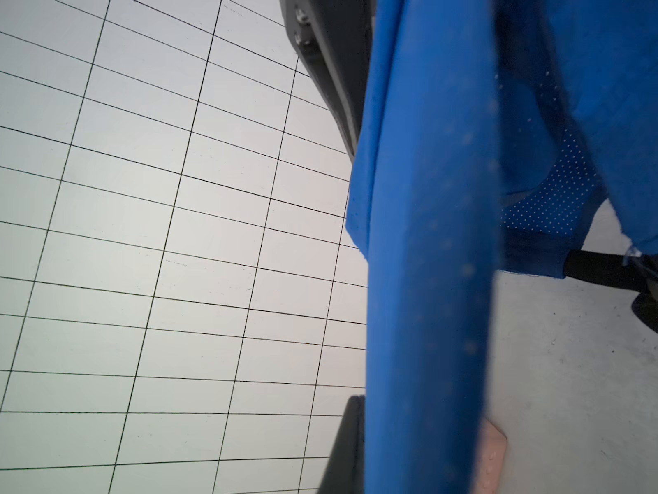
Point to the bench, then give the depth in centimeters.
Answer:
(592,406), 20.6 centimeters

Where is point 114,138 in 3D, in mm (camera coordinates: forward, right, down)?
(497, -349, -168)

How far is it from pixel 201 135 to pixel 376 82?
1.834ft

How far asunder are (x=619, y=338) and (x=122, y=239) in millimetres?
637

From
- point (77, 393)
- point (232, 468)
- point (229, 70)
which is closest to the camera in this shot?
point (77, 393)

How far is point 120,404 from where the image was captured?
0.464 meters

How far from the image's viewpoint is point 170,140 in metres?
0.522

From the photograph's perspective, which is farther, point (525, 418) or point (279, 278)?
point (279, 278)

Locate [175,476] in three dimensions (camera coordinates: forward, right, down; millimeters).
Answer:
(473, -245, 346)

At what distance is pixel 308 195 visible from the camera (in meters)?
0.590

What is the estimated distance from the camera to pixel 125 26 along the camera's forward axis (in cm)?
51.7

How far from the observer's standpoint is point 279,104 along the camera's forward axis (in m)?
0.590

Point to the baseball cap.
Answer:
(429, 257)

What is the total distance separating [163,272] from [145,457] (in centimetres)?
26.9

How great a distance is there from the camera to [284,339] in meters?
0.545

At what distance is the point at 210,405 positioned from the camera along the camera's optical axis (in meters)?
0.498

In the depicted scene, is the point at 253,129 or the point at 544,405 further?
the point at 253,129

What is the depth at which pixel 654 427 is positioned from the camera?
0.558ft

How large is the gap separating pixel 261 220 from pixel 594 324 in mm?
506
